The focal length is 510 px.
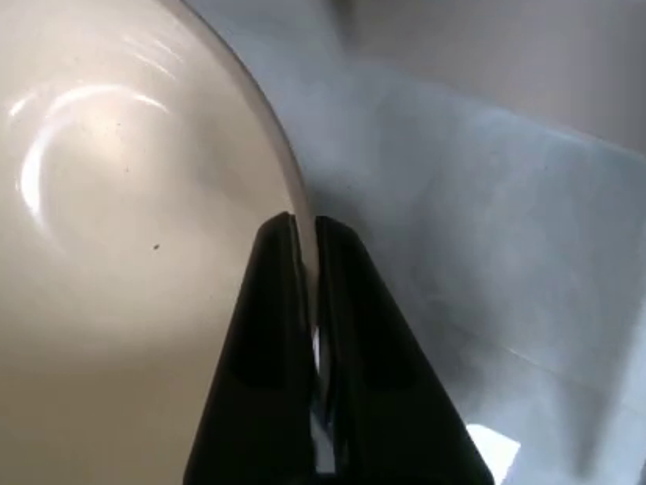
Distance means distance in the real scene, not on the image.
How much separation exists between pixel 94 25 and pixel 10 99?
0.04 metres

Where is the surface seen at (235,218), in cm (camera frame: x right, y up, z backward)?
(-2.7, 0.7, -15.3)

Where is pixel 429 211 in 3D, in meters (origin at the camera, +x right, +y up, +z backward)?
(0.132, 0.039, -0.667)

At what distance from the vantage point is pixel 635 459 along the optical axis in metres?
0.65

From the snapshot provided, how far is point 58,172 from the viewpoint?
164 mm

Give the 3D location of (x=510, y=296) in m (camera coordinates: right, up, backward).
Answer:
(0.229, -0.067, -0.660)

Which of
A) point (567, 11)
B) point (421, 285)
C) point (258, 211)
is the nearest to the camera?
point (258, 211)

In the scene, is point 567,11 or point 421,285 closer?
point 567,11

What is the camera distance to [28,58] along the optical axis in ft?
0.48

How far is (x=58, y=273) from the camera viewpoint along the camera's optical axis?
0.17 m

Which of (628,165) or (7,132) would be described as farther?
(628,165)

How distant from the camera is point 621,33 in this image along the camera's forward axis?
0.49 meters

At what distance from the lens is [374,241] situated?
0.68 metres

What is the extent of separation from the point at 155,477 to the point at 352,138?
0.58 meters

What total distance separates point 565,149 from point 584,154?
0.02 metres

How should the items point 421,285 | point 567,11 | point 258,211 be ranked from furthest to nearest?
point 421,285, point 567,11, point 258,211

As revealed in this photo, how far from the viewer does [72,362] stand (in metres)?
0.16

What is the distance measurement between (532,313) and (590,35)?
321 millimetres

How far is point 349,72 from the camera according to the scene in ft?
2.18

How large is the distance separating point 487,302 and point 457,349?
0.07m

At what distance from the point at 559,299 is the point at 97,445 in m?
0.61

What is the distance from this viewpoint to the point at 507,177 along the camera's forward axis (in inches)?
25.46

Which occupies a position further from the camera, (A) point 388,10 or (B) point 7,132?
(A) point 388,10
